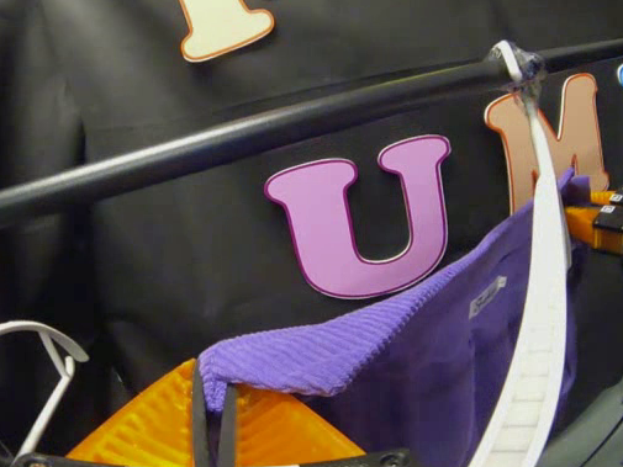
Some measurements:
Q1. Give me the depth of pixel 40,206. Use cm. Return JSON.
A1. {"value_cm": 13}

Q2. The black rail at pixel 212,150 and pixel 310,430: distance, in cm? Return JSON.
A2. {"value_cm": 12}

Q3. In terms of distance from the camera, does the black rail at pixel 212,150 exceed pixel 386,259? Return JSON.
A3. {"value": false}

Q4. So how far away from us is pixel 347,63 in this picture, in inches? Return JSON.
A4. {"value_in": 22}

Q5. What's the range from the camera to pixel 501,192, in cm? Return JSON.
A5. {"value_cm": 64}

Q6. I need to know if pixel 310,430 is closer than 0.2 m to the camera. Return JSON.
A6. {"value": true}

